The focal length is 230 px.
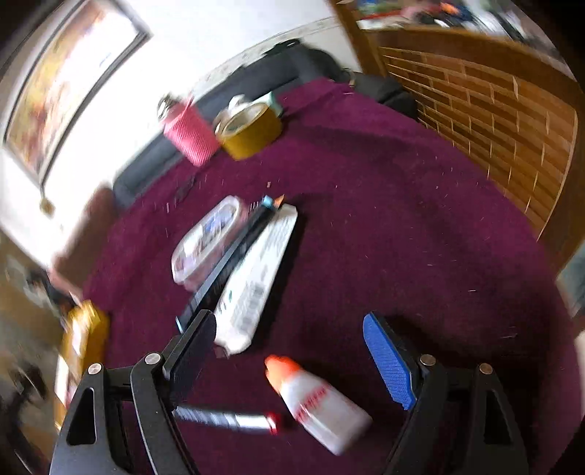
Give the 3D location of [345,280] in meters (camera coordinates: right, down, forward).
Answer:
(0.040, 0.020, 0.154)

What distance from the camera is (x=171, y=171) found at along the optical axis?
0.572 m

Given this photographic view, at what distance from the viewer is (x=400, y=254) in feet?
0.469

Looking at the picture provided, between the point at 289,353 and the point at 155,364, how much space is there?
3.80 inches

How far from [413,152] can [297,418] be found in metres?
0.231

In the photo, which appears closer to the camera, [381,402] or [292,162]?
[381,402]

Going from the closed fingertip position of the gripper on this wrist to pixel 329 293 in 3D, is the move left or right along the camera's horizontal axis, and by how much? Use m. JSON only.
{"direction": "right", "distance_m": 0.027}

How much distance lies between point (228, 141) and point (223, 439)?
0.387 metres

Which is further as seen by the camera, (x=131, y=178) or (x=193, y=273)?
(x=131, y=178)

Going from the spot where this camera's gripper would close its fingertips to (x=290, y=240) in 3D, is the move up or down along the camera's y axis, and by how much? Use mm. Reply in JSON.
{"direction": "up", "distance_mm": 47}

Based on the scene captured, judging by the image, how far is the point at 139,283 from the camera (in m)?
0.309

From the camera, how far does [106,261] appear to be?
50.1cm

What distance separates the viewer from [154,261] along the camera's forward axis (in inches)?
12.46

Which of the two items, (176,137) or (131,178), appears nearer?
(176,137)

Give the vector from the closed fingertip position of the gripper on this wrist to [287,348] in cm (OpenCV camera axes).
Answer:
(-0.3, 3.0, 1.8)

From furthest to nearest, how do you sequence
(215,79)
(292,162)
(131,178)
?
1. (131,178)
2. (215,79)
3. (292,162)

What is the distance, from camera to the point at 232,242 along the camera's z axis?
7.66 inches

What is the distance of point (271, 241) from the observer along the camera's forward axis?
0.616 feet

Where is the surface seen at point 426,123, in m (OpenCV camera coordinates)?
(0.631, -0.596, 0.769)

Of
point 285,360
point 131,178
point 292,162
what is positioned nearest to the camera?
point 285,360

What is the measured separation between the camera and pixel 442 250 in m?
0.127

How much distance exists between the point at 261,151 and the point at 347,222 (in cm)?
23.0

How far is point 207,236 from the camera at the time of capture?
0.696 ft

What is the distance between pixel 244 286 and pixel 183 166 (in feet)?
1.650

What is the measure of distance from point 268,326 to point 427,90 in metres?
1.012

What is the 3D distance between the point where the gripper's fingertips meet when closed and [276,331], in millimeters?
38

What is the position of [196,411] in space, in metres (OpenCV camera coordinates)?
(-0.071, 0.122, 0.130)
